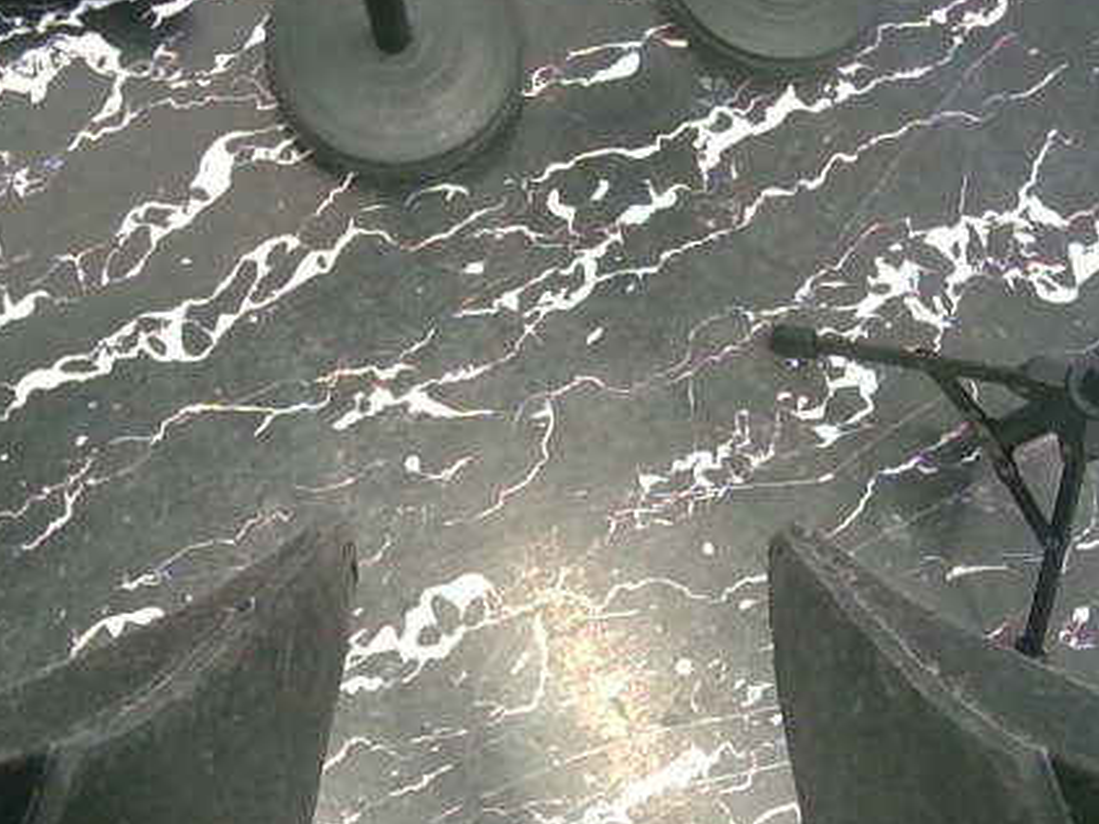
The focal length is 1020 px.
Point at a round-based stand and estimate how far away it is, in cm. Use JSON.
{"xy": [401, 115], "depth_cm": 44.5}
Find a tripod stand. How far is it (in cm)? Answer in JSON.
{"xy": [1082, 399], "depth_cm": 35.9}
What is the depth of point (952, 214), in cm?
47.5
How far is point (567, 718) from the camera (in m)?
0.40
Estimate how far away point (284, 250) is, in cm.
43.9
